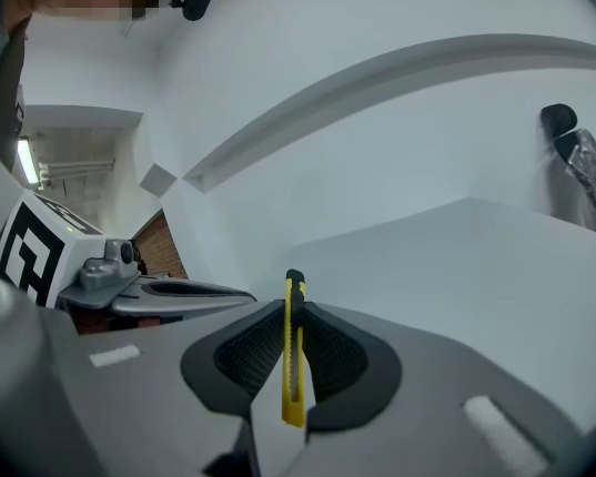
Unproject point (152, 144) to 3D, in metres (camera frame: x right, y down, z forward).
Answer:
(-1.029, -0.624, 0.839)

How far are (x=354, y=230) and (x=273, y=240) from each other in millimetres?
504

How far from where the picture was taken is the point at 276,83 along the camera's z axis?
604 mm

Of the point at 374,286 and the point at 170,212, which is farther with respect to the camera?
the point at 170,212

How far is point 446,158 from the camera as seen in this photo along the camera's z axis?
1.854 feet

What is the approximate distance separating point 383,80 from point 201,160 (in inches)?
44.89

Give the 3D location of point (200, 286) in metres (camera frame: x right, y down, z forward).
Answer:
(-0.091, 0.047, 0.143)

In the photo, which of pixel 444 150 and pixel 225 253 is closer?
pixel 444 150

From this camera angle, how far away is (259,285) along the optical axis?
0.628 metres

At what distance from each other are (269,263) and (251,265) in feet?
0.547

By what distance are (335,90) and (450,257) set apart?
0.869 m

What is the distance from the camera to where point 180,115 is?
881 millimetres

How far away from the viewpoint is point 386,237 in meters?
0.598

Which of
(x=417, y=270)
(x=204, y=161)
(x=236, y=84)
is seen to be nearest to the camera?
(x=417, y=270)

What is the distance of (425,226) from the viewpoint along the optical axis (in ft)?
1.745

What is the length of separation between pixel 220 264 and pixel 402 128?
4.705ft

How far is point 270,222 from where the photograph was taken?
3.388 feet

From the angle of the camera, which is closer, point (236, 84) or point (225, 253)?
point (236, 84)

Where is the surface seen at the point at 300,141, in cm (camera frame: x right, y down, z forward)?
(1.1, -51.8, 80.3)

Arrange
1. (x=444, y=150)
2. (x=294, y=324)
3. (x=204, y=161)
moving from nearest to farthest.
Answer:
(x=294, y=324) < (x=444, y=150) < (x=204, y=161)

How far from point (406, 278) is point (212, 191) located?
128.0cm

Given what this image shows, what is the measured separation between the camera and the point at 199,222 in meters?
1.123

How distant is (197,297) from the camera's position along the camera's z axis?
4.36 inches
